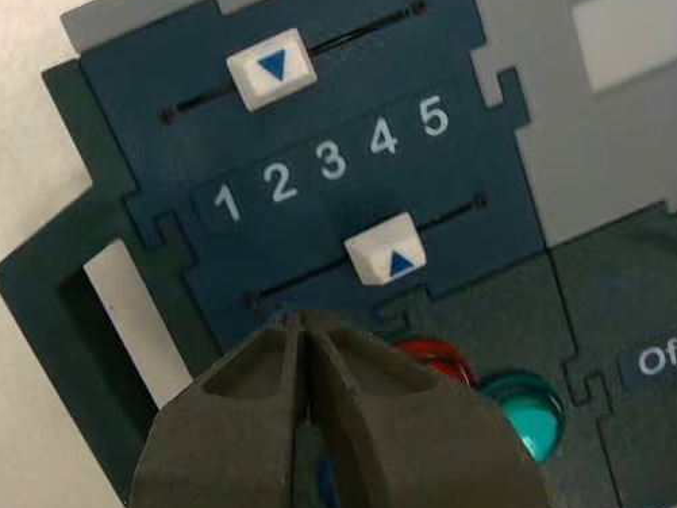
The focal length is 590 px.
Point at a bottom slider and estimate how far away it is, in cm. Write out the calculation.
Location: (384, 256)
Endpoints: (355, 267), (418, 236)
Apparent span = sqrt((418 - 355)**2 + (267 - 236)**2) = 70 px
Actual span ~ 1.8 cm
Distance = focal length * actual span / apparent span = 590 * 1.8 / 70 = 15.2 cm
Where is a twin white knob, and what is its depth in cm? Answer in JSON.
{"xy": [270, 69], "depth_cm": 13.6}
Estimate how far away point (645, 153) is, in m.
0.166
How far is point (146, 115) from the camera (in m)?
0.151
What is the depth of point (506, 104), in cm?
15.9
